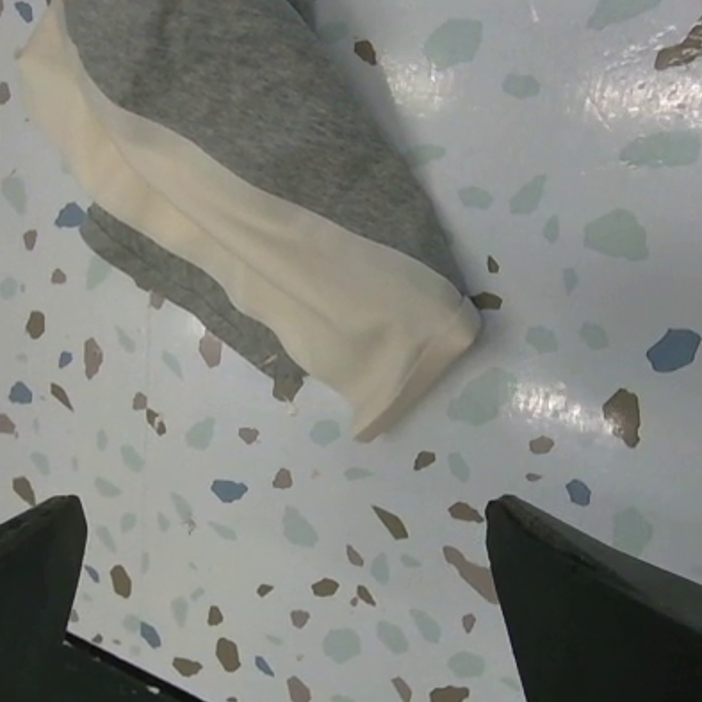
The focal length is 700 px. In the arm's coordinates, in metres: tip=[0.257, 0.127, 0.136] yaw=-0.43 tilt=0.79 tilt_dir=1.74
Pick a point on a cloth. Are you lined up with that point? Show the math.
Cloth: pixel (193, 102)
Going straight down, the gripper lands at: (455, 394)
Gap right in the picture ≈ -0.084 m
Gap up in the picture ≈ 0.100 m
Picture right, in the arm's axes = (cos(yaw), sin(yaw)) = (cos(-0.43), sin(-0.43)) = (0.909, -0.417)
Picture up, in the arm's axes = (-sin(yaw), cos(yaw)) = (0.417, 0.909)
Move = gap right × picture right + gap up × picture up = -0.084 × (0.909, -0.417) + 0.100 × (0.417, 0.909) = (-0.035, 0.126) m
Goal = tip + move = (0.257, 0.127) + (-0.035, 0.126) = (0.222, 0.253) m
Length of the move = √((-0.035)² + 0.126²) = 0.131 m
Lined up (within 0.02 m)? 0.131 ≥ 0.02, so no
